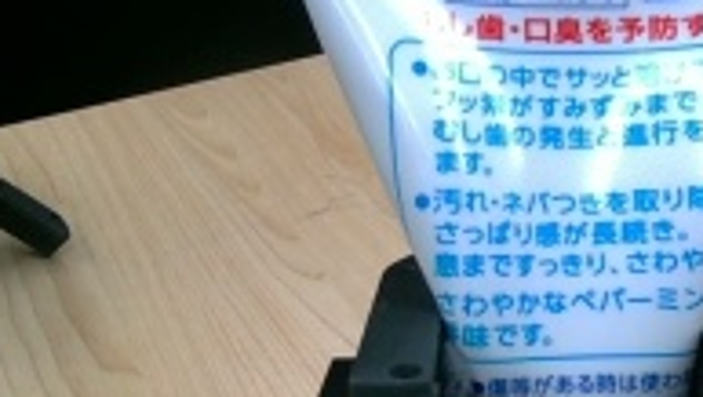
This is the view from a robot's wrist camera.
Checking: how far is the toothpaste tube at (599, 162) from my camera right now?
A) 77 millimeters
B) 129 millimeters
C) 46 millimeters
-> A
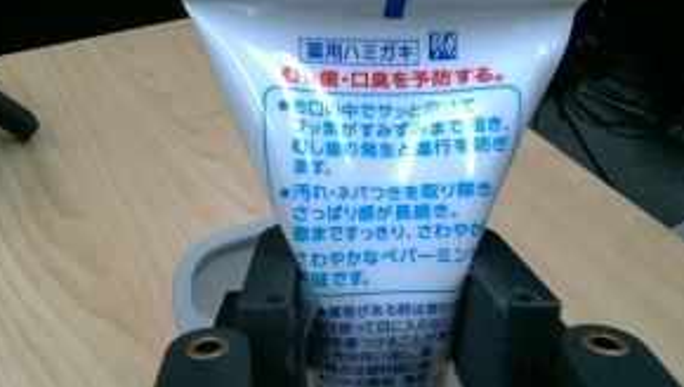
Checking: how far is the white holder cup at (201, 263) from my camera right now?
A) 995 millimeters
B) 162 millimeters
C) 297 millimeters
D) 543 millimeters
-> B
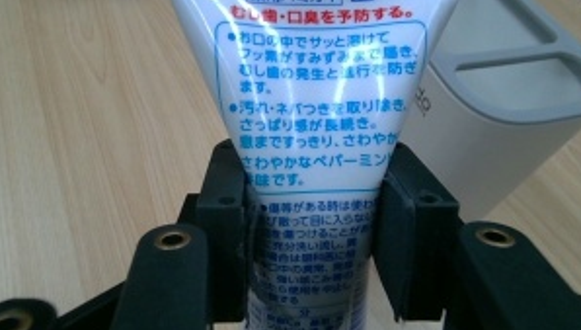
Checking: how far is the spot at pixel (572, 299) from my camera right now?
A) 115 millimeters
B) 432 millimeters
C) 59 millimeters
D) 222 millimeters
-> C
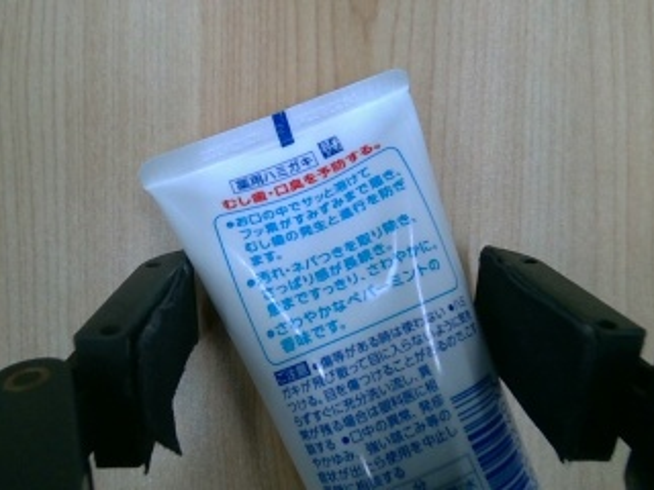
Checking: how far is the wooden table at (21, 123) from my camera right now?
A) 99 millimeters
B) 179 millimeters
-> A
